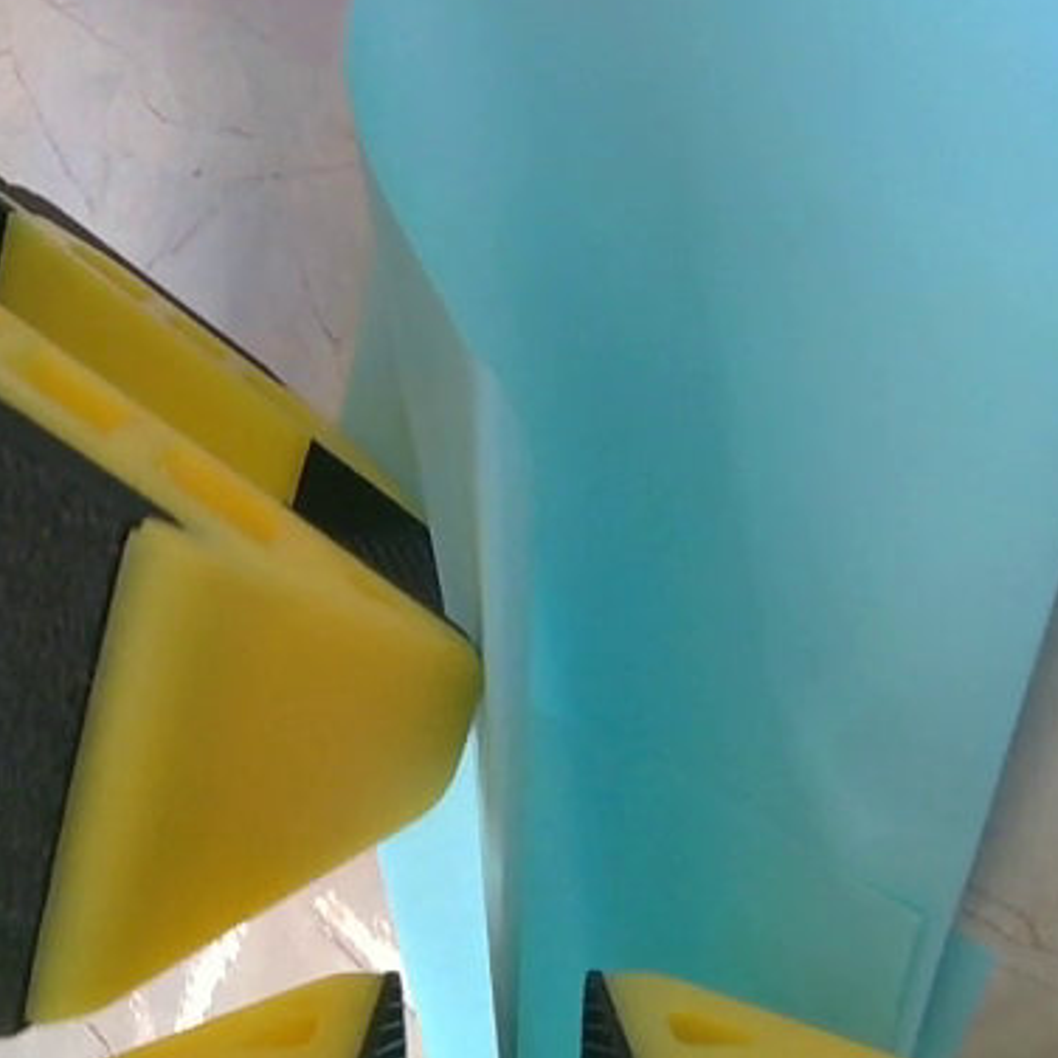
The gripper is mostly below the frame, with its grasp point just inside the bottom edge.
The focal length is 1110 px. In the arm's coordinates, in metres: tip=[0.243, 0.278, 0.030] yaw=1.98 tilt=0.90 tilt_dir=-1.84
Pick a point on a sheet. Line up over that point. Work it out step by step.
Sheet: at (828, 440)
Spot straight below the gripper: (646, 978)
Gap right in the image ≈ 0.020 m
Gap up in the image ≈ 0.049 m
Image right, in the arm's axes = (cos(yaw), sin(yaw)) = (cos(1.98), sin(1.98)) = (-0.398, 0.917)
Image up, in the arm's axes = (-sin(yaw), cos(yaw)) = (-0.917, -0.398)
Move = gap right × image right + gap up × image up = 0.020 × (-0.398, 0.917) + 0.049 × (-0.917, -0.398) = (-0.053, -0.001) m
Goal = tip + move = (0.243, 0.278) + (-0.053, -0.001) = (0.190, 0.277) m
Length of the move = √((-0.053)² + (-0.001)²) = 0.053 m
Lined up before moving (within 0.02 m)? 0.053 ≥ 0.02, so no
